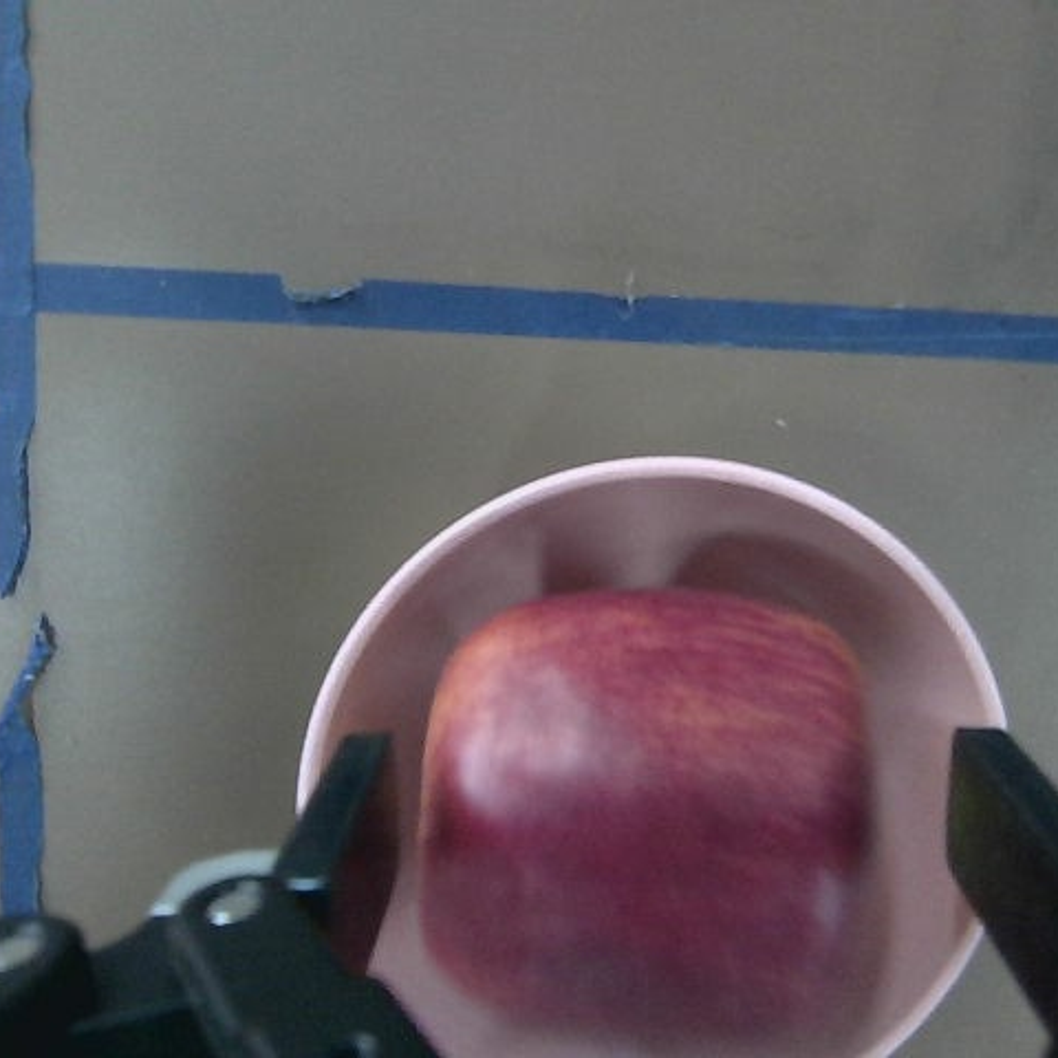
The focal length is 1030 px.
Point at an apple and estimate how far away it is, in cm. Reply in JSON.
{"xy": [644, 770], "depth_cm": 17.1}
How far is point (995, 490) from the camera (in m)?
0.221
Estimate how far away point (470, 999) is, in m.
0.181
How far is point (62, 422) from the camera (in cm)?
20.9
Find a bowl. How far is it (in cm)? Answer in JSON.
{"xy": [653, 519], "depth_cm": 21.6}
